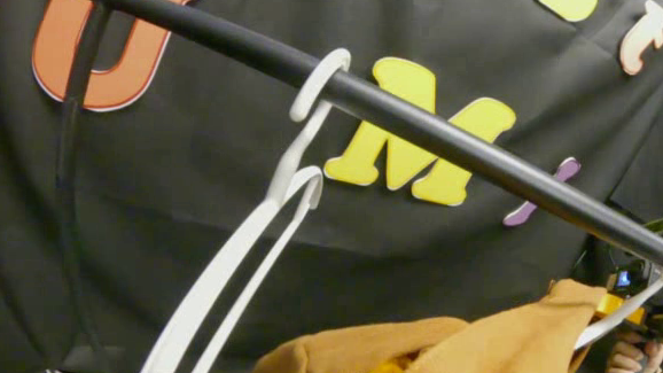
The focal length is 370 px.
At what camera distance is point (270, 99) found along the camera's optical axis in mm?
597

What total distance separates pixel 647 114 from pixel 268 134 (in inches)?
36.33

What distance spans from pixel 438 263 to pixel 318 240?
0.34 meters

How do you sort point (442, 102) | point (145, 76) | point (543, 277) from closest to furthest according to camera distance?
1. point (145, 76)
2. point (442, 102)
3. point (543, 277)

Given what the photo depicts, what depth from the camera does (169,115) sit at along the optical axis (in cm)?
56.5

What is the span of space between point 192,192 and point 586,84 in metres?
0.91

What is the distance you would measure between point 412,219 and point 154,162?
0.56 m

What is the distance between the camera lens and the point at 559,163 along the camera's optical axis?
77.3cm

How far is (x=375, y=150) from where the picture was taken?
0.70 meters

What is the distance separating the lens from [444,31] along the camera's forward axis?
1.931 ft

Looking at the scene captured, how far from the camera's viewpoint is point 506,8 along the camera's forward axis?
1.897 feet

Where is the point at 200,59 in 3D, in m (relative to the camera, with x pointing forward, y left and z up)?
(0.530, 0.222, 0.220)

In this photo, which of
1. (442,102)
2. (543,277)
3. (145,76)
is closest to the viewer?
(145,76)

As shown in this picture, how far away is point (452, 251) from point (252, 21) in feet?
2.48

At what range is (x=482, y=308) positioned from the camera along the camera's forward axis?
3.167ft

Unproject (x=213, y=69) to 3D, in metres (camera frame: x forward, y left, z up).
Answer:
(0.545, 0.199, 0.205)

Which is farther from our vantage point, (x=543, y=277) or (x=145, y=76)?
(x=543, y=277)

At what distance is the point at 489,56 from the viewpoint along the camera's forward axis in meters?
0.63

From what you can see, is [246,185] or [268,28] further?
[246,185]

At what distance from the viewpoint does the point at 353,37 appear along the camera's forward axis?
56.8 centimetres

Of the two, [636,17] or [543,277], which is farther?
[543,277]

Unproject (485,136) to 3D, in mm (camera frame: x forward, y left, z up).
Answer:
(714, -319, 123)

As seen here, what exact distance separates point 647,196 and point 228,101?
103.5cm
